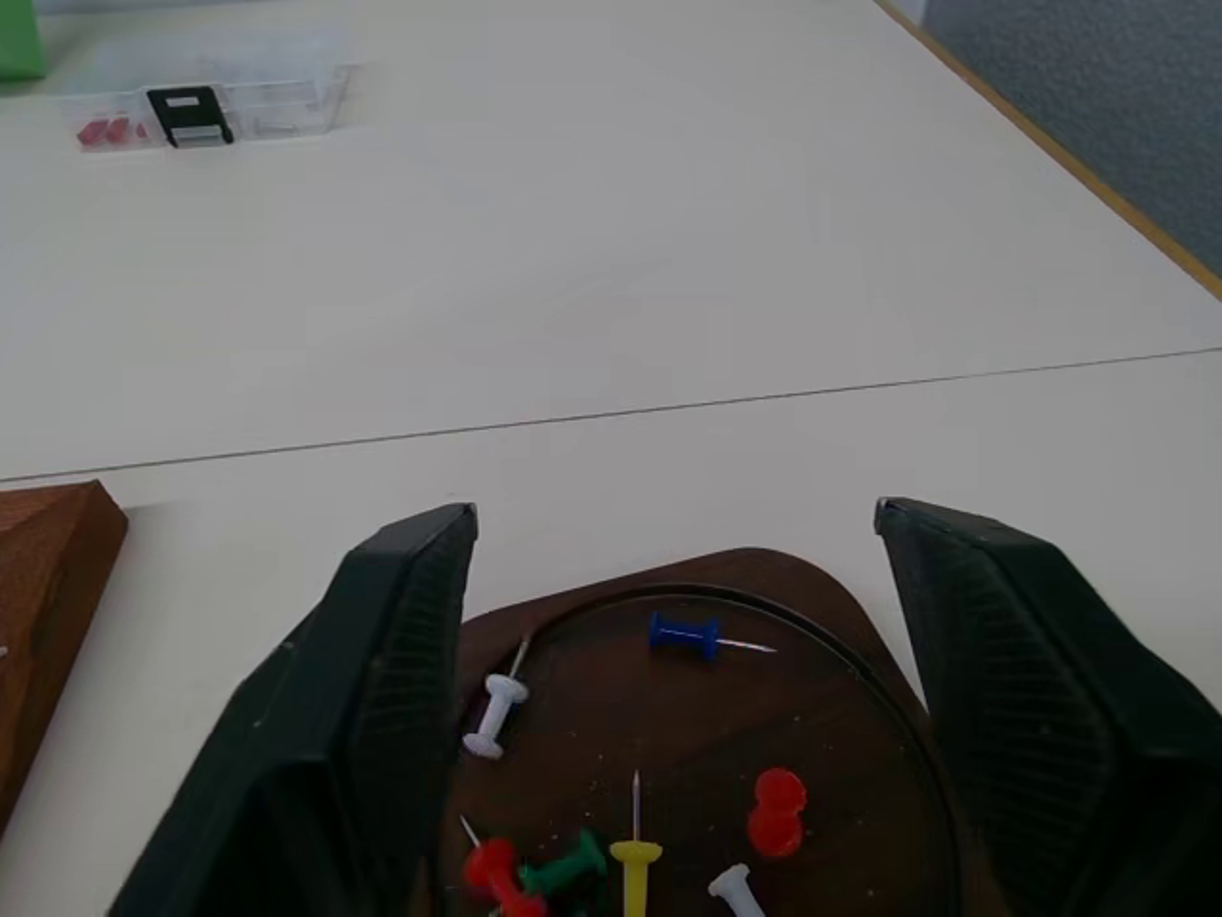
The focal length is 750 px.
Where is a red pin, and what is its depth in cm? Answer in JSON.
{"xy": [774, 826], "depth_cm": 14.6}
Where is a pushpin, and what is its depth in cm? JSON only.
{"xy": [506, 692], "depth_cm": 16.9}
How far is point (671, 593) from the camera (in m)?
0.19
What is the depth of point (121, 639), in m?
0.18
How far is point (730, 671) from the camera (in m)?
0.17
